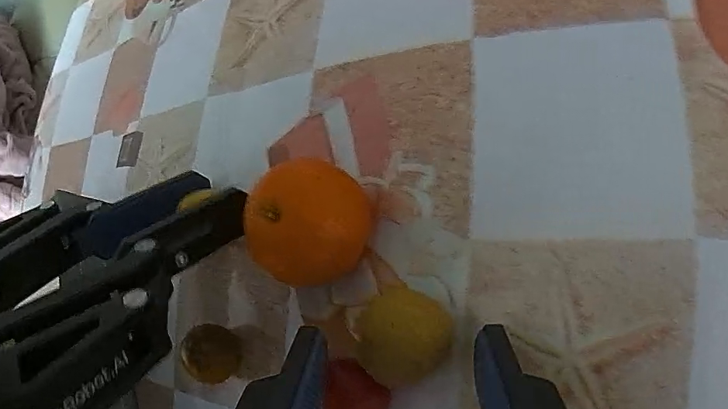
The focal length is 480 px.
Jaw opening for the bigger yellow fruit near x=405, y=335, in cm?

2.5 centimeters

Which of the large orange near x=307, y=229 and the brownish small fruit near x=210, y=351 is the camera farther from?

The brownish small fruit

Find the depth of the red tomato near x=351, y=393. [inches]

5.1 inches

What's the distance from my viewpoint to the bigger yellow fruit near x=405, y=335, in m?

0.113 meters

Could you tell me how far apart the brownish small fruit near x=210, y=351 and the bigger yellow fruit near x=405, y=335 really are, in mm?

82 millimeters

